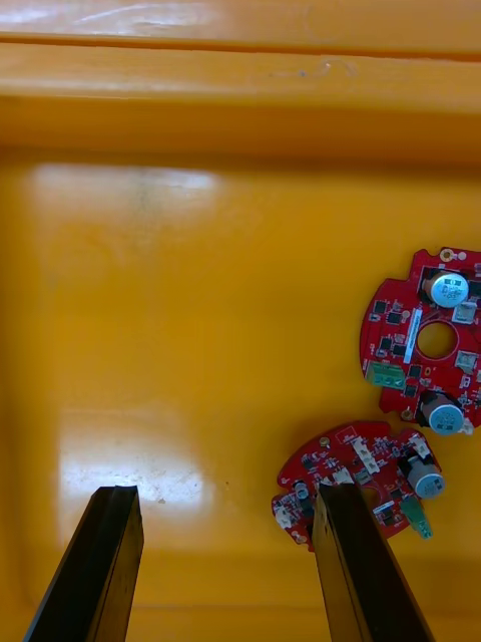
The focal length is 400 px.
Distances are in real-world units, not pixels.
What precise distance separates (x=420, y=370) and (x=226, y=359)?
0.323 feet

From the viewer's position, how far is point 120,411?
0.691ft

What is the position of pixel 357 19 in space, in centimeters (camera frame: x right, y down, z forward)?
(3.7, -8.5, 11.4)

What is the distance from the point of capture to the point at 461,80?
11.8cm

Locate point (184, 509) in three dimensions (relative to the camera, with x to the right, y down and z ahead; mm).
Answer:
(-26, 113, 224)

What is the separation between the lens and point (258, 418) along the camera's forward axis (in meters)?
0.212

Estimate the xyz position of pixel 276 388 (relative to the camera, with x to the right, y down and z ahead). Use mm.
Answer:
(24, 41, 208)

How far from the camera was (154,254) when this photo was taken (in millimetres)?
192

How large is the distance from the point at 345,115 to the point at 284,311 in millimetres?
96

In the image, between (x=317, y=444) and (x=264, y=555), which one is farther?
(x=264, y=555)

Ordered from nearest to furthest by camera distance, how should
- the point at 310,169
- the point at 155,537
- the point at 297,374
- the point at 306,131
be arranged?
the point at 306,131 → the point at 310,169 → the point at 297,374 → the point at 155,537

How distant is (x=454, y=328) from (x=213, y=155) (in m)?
0.143

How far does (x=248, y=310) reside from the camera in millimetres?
199

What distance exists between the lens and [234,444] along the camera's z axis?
0.215 meters

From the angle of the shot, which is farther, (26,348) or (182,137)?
(26,348)

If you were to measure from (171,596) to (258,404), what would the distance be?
0.448ft

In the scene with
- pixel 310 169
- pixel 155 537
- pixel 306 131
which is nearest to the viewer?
pixel 306 131

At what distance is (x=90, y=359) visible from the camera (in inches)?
8.03

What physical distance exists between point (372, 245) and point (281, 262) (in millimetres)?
45

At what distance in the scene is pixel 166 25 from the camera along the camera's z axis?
0.376 ft

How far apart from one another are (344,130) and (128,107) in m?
0.076

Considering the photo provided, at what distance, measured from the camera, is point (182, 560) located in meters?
0.232

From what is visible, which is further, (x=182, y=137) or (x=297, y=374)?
(x=297, y=374)
